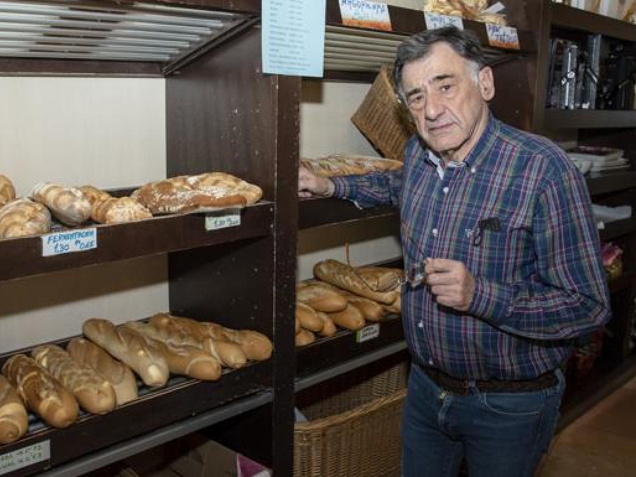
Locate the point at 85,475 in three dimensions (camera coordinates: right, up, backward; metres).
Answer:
(-0.68, -0.69, -2.00)

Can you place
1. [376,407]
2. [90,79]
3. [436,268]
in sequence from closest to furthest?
[436,268] → [90,79] → [376,407]

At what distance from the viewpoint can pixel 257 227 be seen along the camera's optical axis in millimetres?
1616

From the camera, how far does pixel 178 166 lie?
192 cm

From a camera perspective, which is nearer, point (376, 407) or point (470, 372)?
point (470, 372)

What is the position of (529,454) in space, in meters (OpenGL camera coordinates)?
(0.52, -0.54, -1.70)

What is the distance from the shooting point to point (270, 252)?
1.68 m

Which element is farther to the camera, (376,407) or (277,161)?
(376,407)

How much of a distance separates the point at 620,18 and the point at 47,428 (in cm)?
305

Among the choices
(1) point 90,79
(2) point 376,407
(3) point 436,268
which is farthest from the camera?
(2) point 376,407

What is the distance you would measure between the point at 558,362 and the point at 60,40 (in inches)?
55.6

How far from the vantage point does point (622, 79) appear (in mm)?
3361

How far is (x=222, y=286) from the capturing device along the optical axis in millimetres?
1851

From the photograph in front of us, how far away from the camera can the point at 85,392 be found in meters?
1.42

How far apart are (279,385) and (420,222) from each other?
0.56 m

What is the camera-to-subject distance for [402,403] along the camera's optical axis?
233 centimetres

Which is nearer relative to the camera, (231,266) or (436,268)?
(436,268)

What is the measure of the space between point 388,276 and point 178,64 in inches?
38.0

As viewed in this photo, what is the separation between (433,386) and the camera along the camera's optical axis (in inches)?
70.0

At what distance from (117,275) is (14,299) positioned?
298 mm

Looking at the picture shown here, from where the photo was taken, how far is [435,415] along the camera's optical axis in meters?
1.80

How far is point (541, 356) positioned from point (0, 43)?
1.44 m

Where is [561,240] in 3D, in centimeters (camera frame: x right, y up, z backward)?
(54, 0, -153)
